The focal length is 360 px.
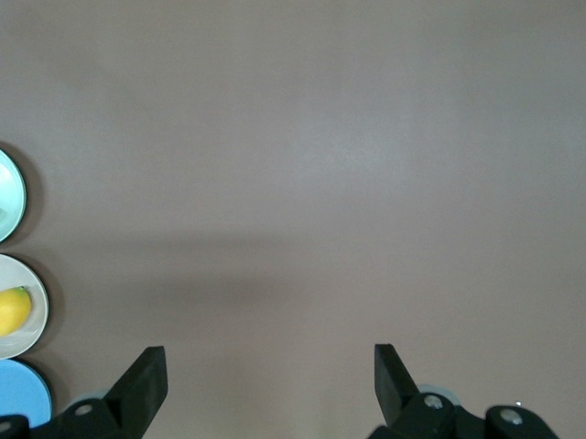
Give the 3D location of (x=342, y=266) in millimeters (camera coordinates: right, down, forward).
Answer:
(83, 80, 620)

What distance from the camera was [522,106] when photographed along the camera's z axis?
1.914 feet

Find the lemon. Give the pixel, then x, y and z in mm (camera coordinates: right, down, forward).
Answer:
(11, 312), at (-481, 155, 595)

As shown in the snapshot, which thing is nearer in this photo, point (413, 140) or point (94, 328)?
point (413, 140)

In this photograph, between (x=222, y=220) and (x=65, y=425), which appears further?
(x=222, y=220)

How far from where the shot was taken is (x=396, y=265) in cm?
61.8

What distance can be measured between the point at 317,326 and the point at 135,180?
406mm

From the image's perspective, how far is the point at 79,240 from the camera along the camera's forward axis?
0.621 metres

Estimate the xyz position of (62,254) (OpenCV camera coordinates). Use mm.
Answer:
(-413, 60, 624)

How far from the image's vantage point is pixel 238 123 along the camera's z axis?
593 millimetres

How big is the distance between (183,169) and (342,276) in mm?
331

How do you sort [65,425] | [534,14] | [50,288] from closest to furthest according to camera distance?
1. [65,425]
2. [534,14]
3. [50,288]

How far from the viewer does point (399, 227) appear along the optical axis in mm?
610

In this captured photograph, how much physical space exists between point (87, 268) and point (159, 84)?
1.135ft

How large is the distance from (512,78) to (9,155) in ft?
2.817

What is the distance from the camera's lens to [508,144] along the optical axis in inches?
23.26

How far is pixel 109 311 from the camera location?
63.4 centimetres

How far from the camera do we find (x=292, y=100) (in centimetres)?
58.7
